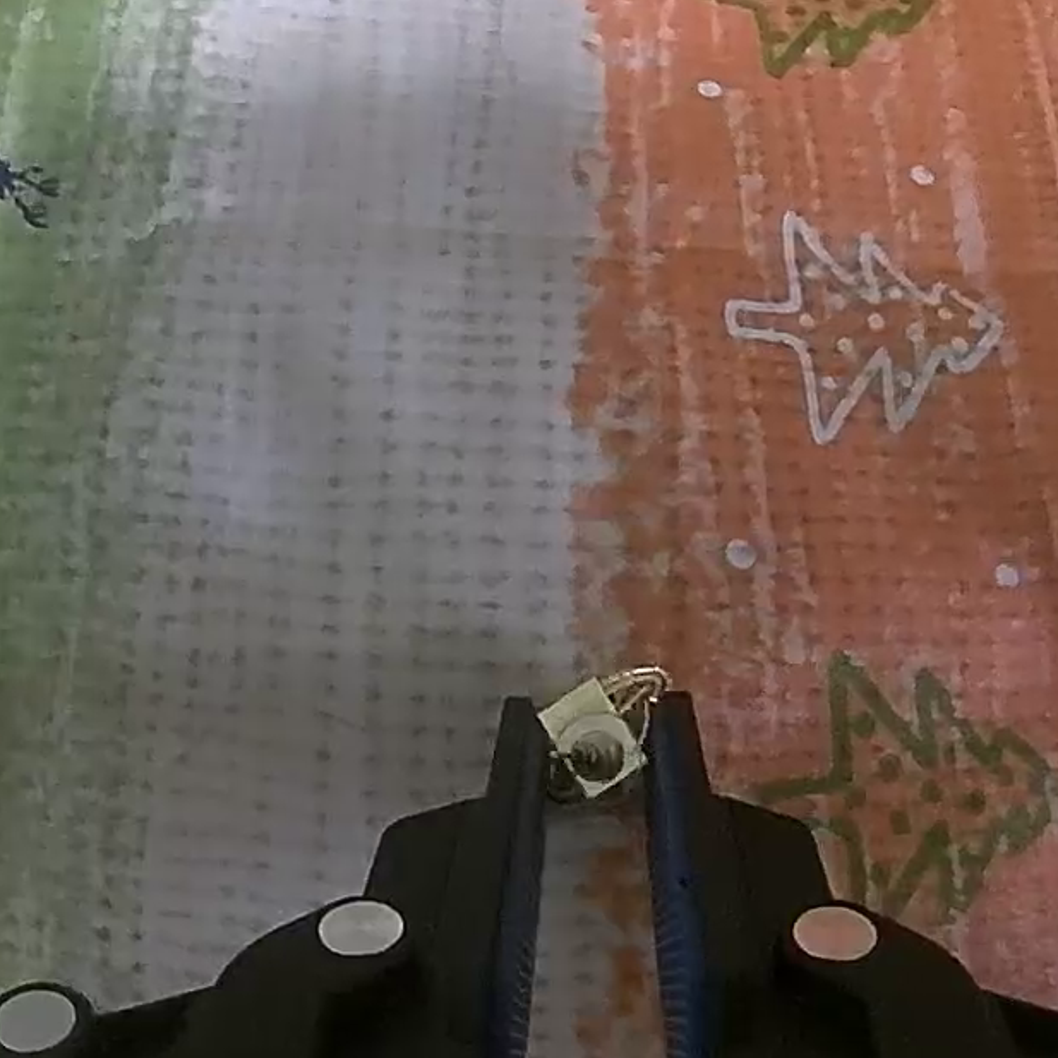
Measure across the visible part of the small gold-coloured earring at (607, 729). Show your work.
True size ≈ 1.3 cm
Edges: (598, 677), (618, 787)
Apparent size = √((618 - 598)² + (787 - 677)²) = 112 px
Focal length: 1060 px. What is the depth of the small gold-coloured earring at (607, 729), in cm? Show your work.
Depth = focal length × true size / apparent size = 1060 × 1.3 / 112 = 12.3 cm
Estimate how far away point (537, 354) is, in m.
0.143
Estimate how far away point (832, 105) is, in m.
0.163
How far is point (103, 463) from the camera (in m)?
0.131
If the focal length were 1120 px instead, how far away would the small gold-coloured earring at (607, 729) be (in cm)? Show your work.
Depth = focal length × true size / apparent size = 1120 × 1.3 / 112 = 13.0 cm
